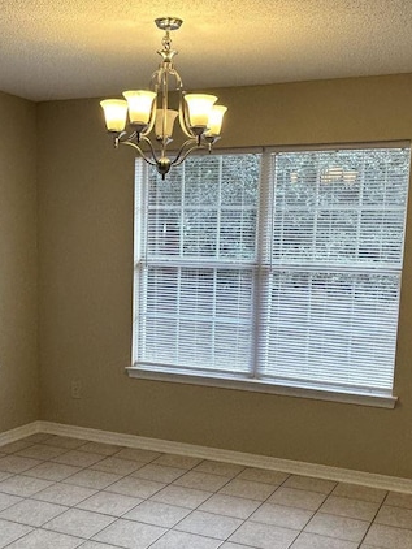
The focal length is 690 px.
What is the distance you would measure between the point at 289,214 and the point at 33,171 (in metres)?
1.88

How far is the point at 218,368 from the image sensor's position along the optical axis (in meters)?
4.52

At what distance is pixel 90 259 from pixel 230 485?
1.85 m

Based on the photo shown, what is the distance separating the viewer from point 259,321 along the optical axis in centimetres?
440

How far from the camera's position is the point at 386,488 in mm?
4022

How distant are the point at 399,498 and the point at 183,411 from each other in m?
1.49

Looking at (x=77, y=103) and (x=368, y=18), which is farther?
(x=77, y=103)

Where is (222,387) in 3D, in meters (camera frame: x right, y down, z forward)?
(0.11, 0.74, 4.47)

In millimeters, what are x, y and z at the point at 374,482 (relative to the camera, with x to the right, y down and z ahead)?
(1017, 1250, 4071)

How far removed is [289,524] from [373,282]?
4.93 ft

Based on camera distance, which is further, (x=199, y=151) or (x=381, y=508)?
(x=199, y=151)

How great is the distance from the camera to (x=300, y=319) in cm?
431

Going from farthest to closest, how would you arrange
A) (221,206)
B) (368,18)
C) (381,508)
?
(221,206), (381,508), (368,18)

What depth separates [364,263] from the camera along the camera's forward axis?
4.14 m

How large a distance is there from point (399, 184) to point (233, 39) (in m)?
1.32

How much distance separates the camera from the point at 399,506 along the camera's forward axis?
3758 millimetres

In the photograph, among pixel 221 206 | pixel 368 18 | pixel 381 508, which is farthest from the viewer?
pixel 221 206

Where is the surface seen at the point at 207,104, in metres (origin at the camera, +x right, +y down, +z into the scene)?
(0.00, -0.70, 2.99)

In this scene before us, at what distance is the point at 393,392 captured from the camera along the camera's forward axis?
4.04m

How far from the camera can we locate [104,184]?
15.7 feet

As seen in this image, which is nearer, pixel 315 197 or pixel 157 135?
pixel 157 135

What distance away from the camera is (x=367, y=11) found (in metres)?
2.96

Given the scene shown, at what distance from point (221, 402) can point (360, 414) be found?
2.96 ft
